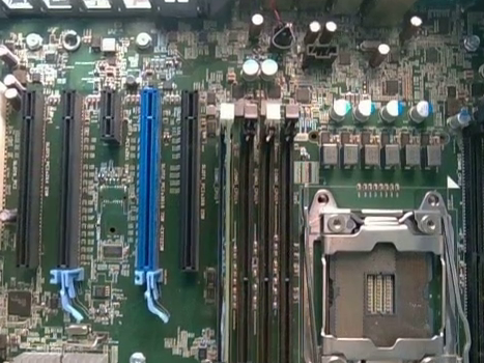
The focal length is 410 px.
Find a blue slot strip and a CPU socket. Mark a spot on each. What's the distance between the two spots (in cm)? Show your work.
Blue slot strip: pixel (148, 182), depth ≈ 20.4 cm
CPU socket: pixel (386, 289), depth ≈ 20.5 cm
Difference across the image ≈ 13.1 cm
Depth difference = 20.5 - 20.4 = 0.1 cm
Total distance = sqrt(difference across the image^2 + depth difference^2) = sqrt(13.1^2 + 0.1^2) = 13.1 cm
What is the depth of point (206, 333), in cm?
20.7
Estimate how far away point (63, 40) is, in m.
0.22
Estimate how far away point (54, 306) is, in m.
0.21
